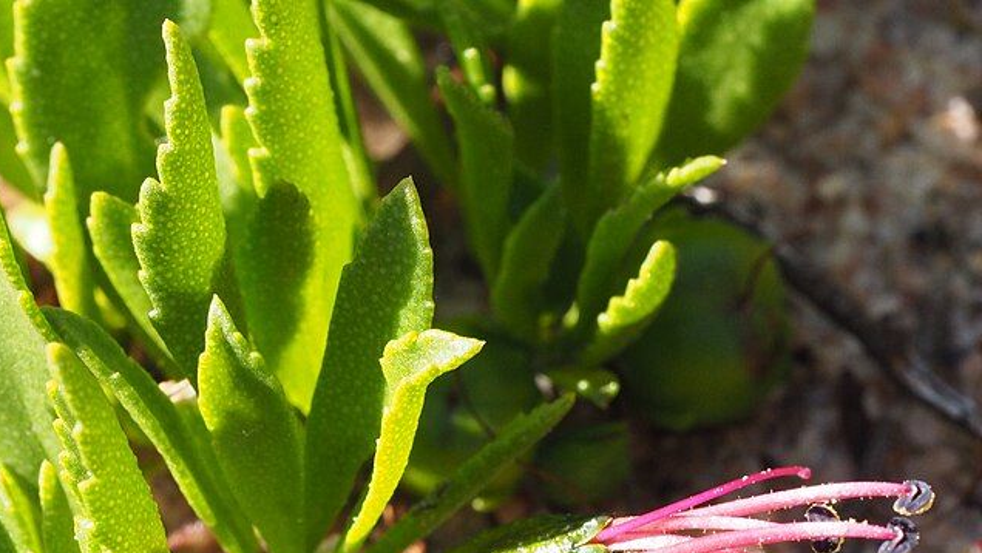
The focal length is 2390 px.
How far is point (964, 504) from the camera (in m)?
0.18
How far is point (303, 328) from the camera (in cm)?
15.1
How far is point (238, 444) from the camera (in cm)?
14.5
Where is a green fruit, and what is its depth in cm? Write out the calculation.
Pixel: (709, 328)
Endpoints: (687, 428), (732, 224)
Span in the image = √((732 − 687)² + (428 − 224)²) = 209 px
True span ≈ 1.5 cm
Distance = focal length × true span ÷ span in the image = 2390 × 1.5 ÷ 209 = 17.2 cm
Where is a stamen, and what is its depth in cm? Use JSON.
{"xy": [752, 539], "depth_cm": 13.5}
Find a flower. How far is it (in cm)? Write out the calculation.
Pixel: (761, 529)
Endpoints: (595, 541), (931, 504)
Span in the image = √((931 − 595)² + (541 − 504)²) = 338 px
True span ≈ 2.0 cm
Distance = focal length × true span ÷ span in the image = 2390 × 2.0 ÷ 338 = 14.1 cm
